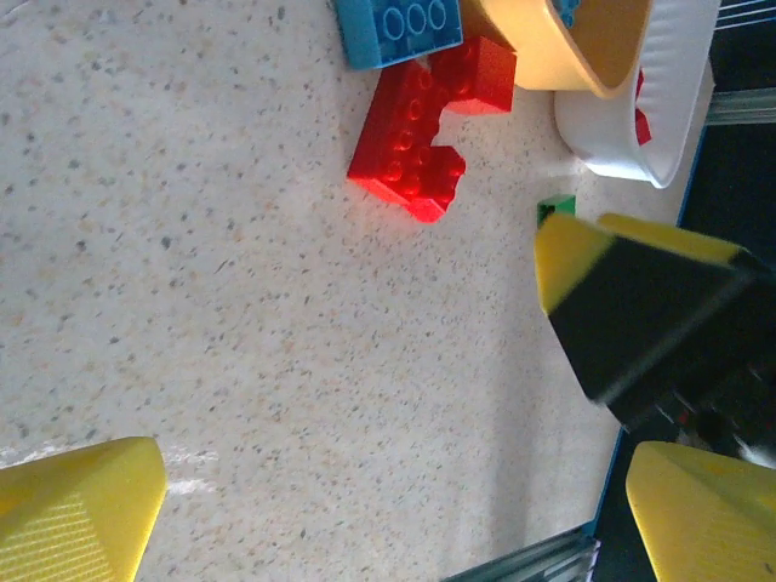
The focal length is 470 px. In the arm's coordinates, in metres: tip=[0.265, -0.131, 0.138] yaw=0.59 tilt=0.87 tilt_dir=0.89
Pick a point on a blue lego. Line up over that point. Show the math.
Blue lego: pixel (386, 33)
Spot straight below the gripper: (141, 327)
Gap right in the picture ~ 0.107 m
Gap up in the picture ~ 0.116 m
Picture right, in the arm's axes = (cos(yaw), sin(yaw)) = (cos(0.59), sin(0.59)) = (0.831, 0.556)
Picture up, in the arm's axes = (-sin(yaw), cos(yaw)) = (-0.556, 0.831)
Move = gap right * picture right + gap up * picture up = 0.107 * (0.831, 0.556) + 0.116 * (-0.556, 0.831) = (0.024, 0.156) m
Goal = tip + move = (0.265, -0.131) + (0.024, 0.156) = (0.289, 0.025) m
Distance to move = sqrt(0.024**2 + 0.156**2) = 0.158 m
Lined up to begin with (within 0.02 m)? 0.158 >= 0.02, so no
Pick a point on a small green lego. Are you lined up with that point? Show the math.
Small green lego: pixel (561, 203)
Spot straight below the gripper: (141, 327)
Gap right in the picture ~ 0.324 m
Gap up in the picture ~ 0.032 m
Picture right, in the arm's axes = (cos(yaw), sin(yaw)) = (cos(0.59), sin(0.59)) = (0.831, 0.556)
Picture up, in the arm's axes = (-sin(yaw), cos(yaw)) = (-0.556, 0.831)
Move = gap right * picture right + gap up * picture up = 0.324 * (0.831, 0.556) + 0.032 * (-0.556, 0.831) = (0.251, 0.207) m
Goal = tip + move = (0.265, -0.131) + (0.251, 0.207) = (0.516, 0.076) m
Distance to move = sqrt(0.251**2 + 0.207**2) = 0.325 m
Lined up (within 0.02 m)? 0.325 >= 0.02, so no
